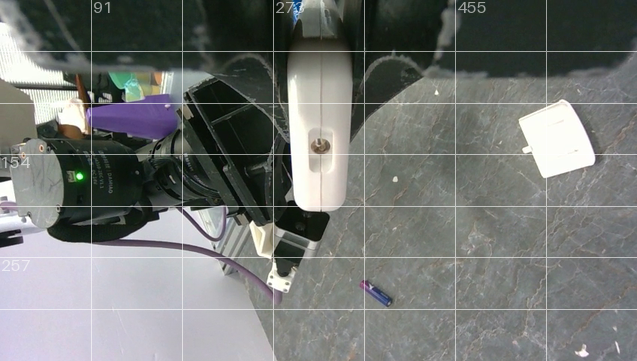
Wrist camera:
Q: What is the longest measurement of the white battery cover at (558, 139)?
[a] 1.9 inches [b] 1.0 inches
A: [a] 1.9 inches
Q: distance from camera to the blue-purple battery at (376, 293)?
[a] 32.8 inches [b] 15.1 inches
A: [b] 15.1 inches
